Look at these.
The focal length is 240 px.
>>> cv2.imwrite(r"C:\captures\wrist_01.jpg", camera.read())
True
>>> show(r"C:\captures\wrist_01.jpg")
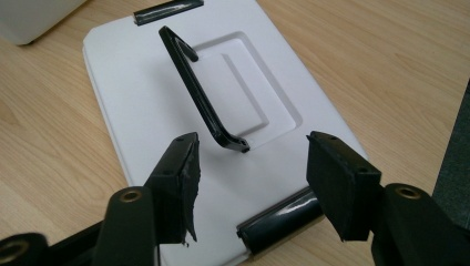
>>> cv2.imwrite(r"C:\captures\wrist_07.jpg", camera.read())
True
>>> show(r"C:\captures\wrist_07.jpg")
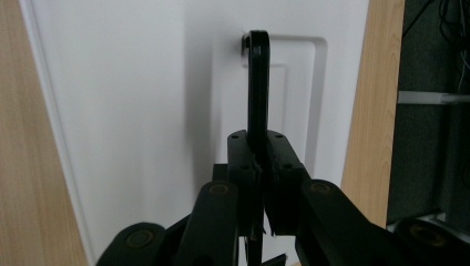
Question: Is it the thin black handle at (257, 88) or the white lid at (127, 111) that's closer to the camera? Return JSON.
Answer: {"result": "thin black handle"}

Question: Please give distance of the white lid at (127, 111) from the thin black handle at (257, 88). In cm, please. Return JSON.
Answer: {"result_cm": 21.8}

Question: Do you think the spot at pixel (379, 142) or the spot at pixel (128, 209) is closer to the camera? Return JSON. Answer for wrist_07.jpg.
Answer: {"result": "spot at pixel (128, 209)"}

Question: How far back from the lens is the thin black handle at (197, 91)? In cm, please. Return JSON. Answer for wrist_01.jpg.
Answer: {"result_cm": 15.7}

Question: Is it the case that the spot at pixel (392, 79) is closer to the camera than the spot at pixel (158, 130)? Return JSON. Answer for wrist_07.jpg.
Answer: {"result": false}

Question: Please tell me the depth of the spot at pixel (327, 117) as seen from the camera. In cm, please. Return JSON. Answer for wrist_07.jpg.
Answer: {"result_cm": 36.0}

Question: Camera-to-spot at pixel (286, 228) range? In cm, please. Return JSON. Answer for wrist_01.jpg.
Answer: {"result_cm": 16.0}

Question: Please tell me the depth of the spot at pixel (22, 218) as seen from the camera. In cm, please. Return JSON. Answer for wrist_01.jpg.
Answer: {"result_cm": 18.2}

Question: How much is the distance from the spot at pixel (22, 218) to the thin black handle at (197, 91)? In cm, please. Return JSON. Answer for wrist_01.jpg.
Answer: {"result_cm": 16.7}

